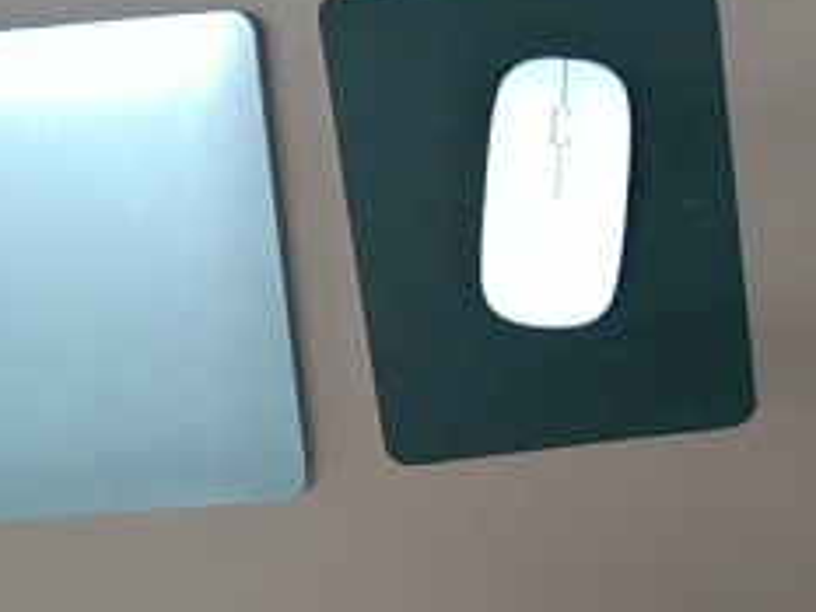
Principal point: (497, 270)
Using the camera axes x right, y up, z backward, what are the x, y, z coordinates of the white mouse in m?
[0.022, 0.020, -0.552]

